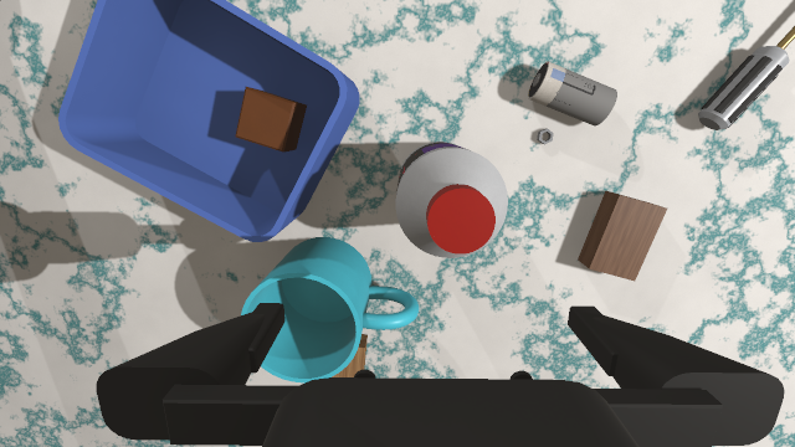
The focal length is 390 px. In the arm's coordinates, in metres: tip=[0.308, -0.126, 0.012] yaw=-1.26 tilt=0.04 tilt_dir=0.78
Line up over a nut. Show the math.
Nut: pixel (549, 138)
Spot straight below the gripper: (418, 246)
Error right in the picture ≈ 0.096 m
Error up in the picture ≈ 0.055 m
Picture right, in the arm's axes = (cos(yaw), sin(yaw)) = (cos(-1.26), sin(-1.26)) = (0.306, -0.952)
Picture up, in the arm's axes = (-sin(yaw), cos(yaw)) = (0.952, 0.306)
Move = error right * picture right + error up * picture up = 0.096 * (0.306, -0.952) + 0.055 * (0.952, 0.306) = (0.082, -0.075) m
New position = tip + move = (0.308, -0.126) + (0.082, -0.075) = (0.390, -0.201) m
Length of the move = sqrt(0.082^2 + (-0.075)^2) = 0.111 m
Lined up before moving (within 0.02 m)? 0.111 >= 0.02, so no
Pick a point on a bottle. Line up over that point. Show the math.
Bottle: pixel (452, 206)
Spot straight below the gripper: (418, 246)
Error right in the picture ≈ 0.013 m
Error up in the picture ≈ 0.030 m
Picture right, in the arm's axes = (cos(yaw), sin(yaw)) = (cos(-1.26), sin(-1.26)) = (0.306, -0.952)
Picture up, in the arm's axes = (-sin(yaw), cos(yaw)) = (0.952, 0.306)
Move = error right * picture right + error up * picture up = 0.013 * (0.306, -0.952) + 0.030 * (0.952, 0.306) = (0.033, -0.003) m
New position = tip + move = (0.308, -0.126) + (0.033, -0.003) = (0.341, -0.129) m
Length of the move = sqrt(0.033^2 + (-0.003)^2) = 0.033 m
Lined up before moving (within 0.02 m)? 0.033 >= 0.02, so no
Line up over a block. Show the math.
Block: pixel (270, 119)
Spot straight below the gripper: (418, 246)
Error right in the picture ≈ -0.095 m
Error up in the picture ≈ 0.066 m
Picture right, in the arm's axes = (cos(yaw), sin(yaw)) = (cos(-1.26), sin(-1.26)) = (0.306, -0.952)
Picture up, in the arm's axes = (-sin(yaw), cos(yaw)) = (0.952, 0.306)
Move = error right * picture right + error up * picture up = -0.095 * (0.306, -0.952) + 0.066 * (0.952, 0.306) = (0.034, 0.111) m
New position = tip + move = (0.308, -0.126) + (0.034, 0.111) = (0.342, -0.015) m
Length of the move = sqrt(0.034^2 + 0.111^2) = 0.116 m
Lined up before moving (within 0.02 m)? 0.116 >= 0.02, so no
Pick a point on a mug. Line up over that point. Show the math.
Mug: pixel (322, 311)
Spot straight below the gripper: (418, 246)
Error right in the picture ≈ -0.074 m
Error up in the picture ≈ -0.083 m
Picture right, in the arm's axes = (cos(yaw), sin(yaw)) = (cos(-1.26), sin(-1.26)) = (0.306, -0.952)
Picture up, in the arm's axes = (-sin(yaw), cos(yaw)) = (0.952, 0.306)
Move = error right * picture right + error up * picture up = -0.074 * (0.306, -0.952) + (-0.083) * (0.952, 0.306) = (-0.102, 0.045) m
New position = tip + move = (0.308, -0.126) + (-0.102, 0.045) = (0.206, -0.081) m
Length of the move = sqrt((-0.102)^2 + 0.045^2) = 0.111 m
Lined up before moving (within 0.02 m)? 0.111 >= 0.02, so no
